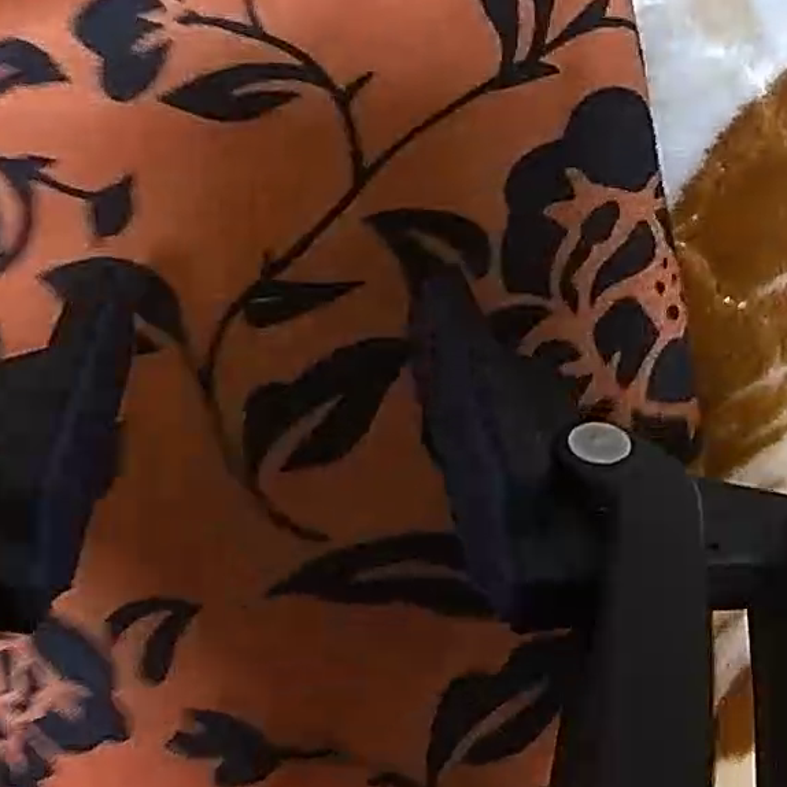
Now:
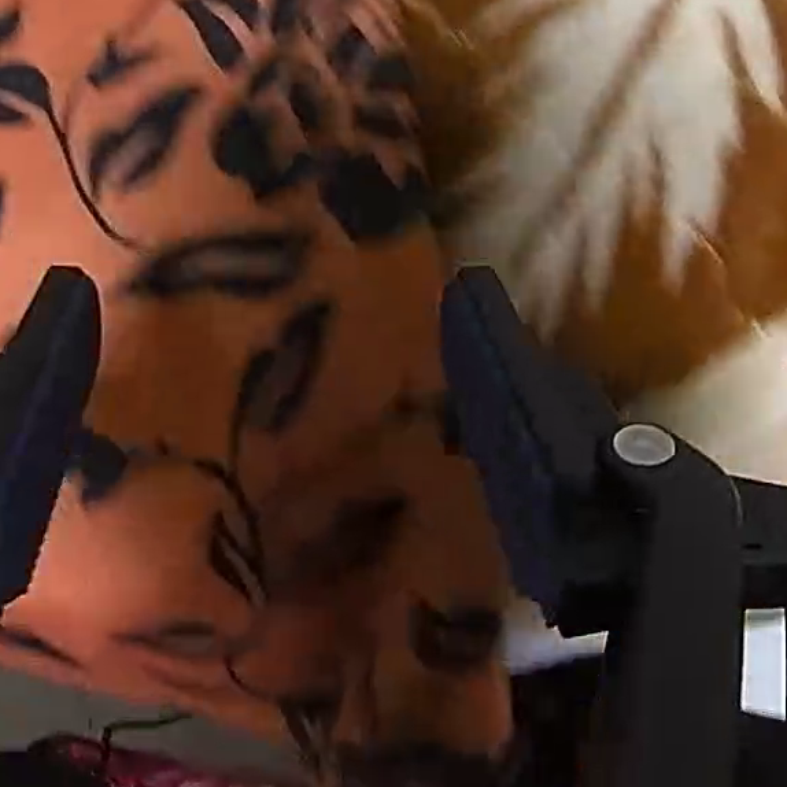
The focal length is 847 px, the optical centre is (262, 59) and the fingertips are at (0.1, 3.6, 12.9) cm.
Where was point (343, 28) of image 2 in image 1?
[618, 302]
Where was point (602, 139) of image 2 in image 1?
out of view
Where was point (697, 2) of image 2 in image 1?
out of view
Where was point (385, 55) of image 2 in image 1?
[671, 343]
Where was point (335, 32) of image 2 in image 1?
[606, 305]
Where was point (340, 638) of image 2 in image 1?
out of view
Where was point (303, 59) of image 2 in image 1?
[562, 338]
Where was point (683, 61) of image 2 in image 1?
out of view
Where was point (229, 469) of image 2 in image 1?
[420, 783]
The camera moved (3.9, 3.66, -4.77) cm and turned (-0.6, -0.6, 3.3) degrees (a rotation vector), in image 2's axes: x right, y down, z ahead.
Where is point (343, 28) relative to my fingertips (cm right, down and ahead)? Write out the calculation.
Same point in image 1: (618, 302)
Lens distortion: too large to triangulate
Depth by eye ~ 16.0 cm
Right of the camera = (x - centre x) * depth / focal length = (343 - 262) * 16.0 / 847 = 1.5 cm
Down from the camera = (y - centre y) * depth / focal length = (28 - 59) * 16.0 / 847 = -0.6 cm
Offset = (right, down, depth) - fingertips = (1.5, -0.6, 16.0) - (0.1, 3.6, 12.9) = (1.4, -4.2, 3.1) cm
Would closing now pinch that exact spot? no
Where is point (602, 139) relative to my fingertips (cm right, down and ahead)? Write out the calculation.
Same point in image 1: out of view, so can't triangulate
Depth by eye ~ 14.0 cm
Right of the camera ~ 6.0 cm
Down from the camera ~ 1.4 cm
Offset = (right, down, depth) - fingertips = (6.0, 1.4, 14.0) - (0.1, 3.6, 12.9) = (5.9, -2.2, 1.1) cm
Would closing now pinch that exact spot? no
